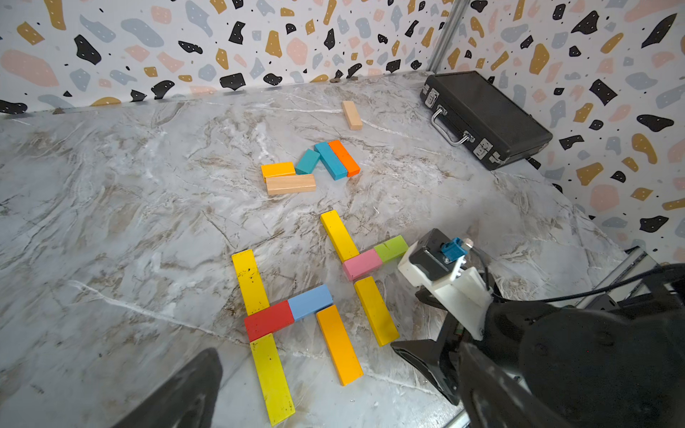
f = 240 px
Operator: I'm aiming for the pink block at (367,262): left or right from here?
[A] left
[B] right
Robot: B
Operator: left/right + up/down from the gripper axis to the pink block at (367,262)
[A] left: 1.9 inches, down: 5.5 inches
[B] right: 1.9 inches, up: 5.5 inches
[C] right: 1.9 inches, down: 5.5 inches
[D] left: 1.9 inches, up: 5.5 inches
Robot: C
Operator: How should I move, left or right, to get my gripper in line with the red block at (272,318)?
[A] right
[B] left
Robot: B
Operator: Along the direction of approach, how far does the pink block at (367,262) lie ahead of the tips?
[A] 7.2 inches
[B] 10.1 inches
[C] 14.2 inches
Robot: B
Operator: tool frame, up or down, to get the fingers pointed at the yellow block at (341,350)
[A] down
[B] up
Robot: A
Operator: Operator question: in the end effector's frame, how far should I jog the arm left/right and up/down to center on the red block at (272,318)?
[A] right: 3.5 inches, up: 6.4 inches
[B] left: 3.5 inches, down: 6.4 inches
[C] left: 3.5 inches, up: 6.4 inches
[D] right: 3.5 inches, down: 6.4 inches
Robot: B
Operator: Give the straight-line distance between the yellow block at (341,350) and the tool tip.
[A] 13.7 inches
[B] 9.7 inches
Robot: B
